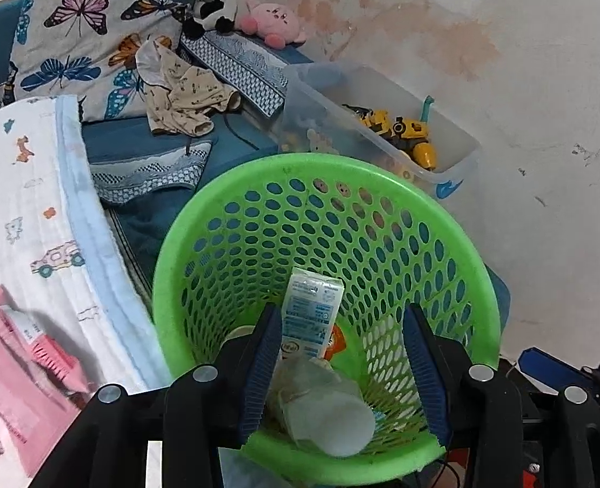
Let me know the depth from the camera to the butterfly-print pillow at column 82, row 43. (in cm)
69.1 cm
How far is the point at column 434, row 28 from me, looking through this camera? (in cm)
66.2 cm
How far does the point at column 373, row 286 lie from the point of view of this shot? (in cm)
39.6 cm
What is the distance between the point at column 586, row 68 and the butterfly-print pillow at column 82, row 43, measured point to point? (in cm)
131.7 cm
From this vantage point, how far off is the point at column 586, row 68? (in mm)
443 mm
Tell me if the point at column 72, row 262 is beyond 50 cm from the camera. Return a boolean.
false
